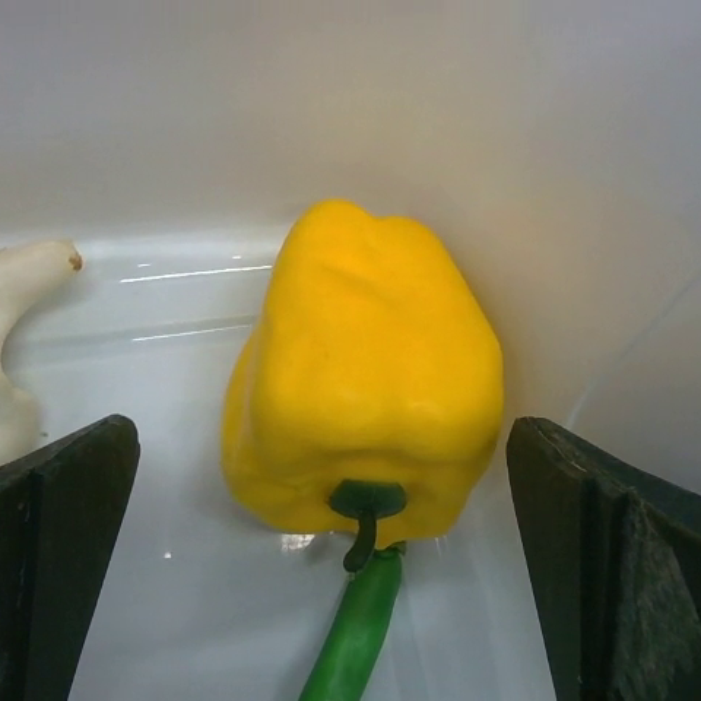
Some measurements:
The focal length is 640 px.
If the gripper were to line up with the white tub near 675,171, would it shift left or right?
Right.
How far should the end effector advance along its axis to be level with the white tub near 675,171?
16mm.
